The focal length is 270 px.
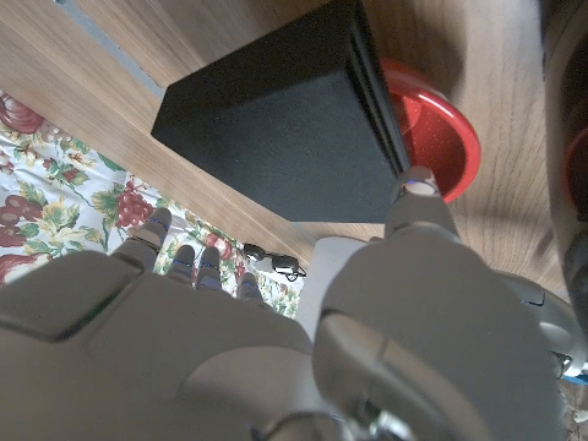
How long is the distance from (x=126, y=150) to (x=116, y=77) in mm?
174

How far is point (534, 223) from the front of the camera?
324 millimetres

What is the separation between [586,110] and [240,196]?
415 mm

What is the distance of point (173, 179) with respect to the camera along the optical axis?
1.596ft

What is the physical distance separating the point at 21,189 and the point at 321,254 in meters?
0.502

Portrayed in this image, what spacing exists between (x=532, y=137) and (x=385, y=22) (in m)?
0.141

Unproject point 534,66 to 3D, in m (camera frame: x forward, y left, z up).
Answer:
(0.175, -0.140, 0.083)

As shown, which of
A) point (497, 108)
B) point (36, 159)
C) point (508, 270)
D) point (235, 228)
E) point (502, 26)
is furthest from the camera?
point (235, 228)

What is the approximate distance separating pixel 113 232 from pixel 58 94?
0.748ft

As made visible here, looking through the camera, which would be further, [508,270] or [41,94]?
[508,270]

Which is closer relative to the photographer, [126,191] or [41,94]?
[41,94]

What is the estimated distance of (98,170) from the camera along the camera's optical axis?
475mm

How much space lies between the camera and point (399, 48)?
18.3 centimetres

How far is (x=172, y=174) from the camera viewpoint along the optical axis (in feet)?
1.532

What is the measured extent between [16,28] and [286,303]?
0.850 meters

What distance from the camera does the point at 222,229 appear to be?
703 millimetres

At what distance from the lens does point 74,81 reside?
0.294 metres

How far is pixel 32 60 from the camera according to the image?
0.920 ft

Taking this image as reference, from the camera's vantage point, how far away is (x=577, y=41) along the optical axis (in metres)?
0.125

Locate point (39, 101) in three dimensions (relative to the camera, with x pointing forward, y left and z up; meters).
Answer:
(0.353, 0.352, 0.153)

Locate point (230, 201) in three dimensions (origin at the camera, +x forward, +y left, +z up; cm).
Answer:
(50.8, 12.1, 3.3)

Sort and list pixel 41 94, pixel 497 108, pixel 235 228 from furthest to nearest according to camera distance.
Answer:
pixel 235 228, pixel 41 94, pixel 497 108
